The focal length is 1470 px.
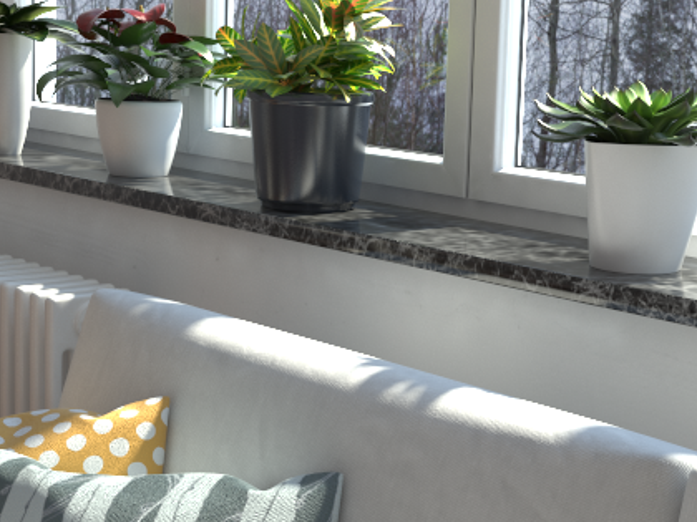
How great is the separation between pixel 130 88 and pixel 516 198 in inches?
29.3

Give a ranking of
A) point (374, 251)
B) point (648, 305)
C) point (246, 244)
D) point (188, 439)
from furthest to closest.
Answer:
point (246, 244) → point (374, 251) → point (188, 439) → point (648, 305)

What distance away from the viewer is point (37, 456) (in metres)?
1.79

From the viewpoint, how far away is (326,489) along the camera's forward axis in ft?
5.15

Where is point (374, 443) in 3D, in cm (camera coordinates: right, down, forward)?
(3, 19, 158)

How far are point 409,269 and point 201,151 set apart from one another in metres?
0.86

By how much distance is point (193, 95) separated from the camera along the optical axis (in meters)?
2.80

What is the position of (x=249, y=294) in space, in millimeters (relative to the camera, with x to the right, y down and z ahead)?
(-152, 52, 2345)

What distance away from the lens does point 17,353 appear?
2465 millimetres

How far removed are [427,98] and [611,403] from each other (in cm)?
76

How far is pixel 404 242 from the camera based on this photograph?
2.00 m

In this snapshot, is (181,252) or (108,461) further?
(181,252)

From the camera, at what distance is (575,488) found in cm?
139

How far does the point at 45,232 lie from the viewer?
111 inches

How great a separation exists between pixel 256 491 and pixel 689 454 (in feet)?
1.52

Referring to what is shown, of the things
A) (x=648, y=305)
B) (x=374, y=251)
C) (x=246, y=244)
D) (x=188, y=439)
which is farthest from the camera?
(x=246, y=244)

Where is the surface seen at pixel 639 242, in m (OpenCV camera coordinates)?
(0.36, -0.02, 1.78)

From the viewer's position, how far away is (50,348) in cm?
238

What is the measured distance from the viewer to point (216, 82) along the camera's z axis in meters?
2.69

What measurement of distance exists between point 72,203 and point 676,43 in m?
1.23

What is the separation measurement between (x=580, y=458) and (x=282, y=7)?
1435 millimetres

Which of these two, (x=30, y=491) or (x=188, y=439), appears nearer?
(x=30, y=491)

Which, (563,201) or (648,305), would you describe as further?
(563,201)
